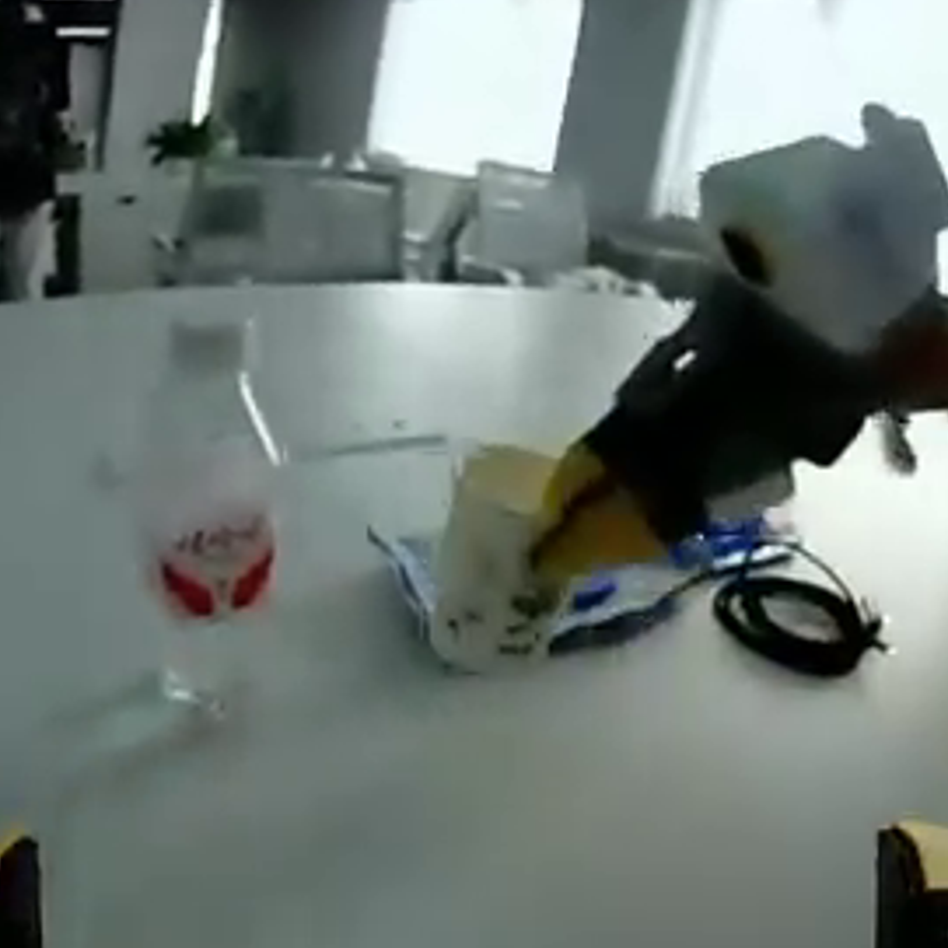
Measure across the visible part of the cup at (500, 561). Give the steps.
Physical span ≈ 9.3 cm
Opposite edges: (494, 671), (508, 448)
Span in the image = sqrt((508 - 494)^2 + (671 - 448)^2) = 223 px
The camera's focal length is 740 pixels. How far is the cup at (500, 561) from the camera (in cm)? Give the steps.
Depth = focal length * physical span / span in the image = 740 * 9.3 / 223 = 30.9 cm
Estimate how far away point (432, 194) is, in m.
3.89
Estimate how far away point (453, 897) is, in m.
0.26
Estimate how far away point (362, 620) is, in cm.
40.0
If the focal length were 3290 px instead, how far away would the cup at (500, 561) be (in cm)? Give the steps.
Depth = focal length * physical span / span in the image = 3290 * 9.3 / 223 = 137.2 cm
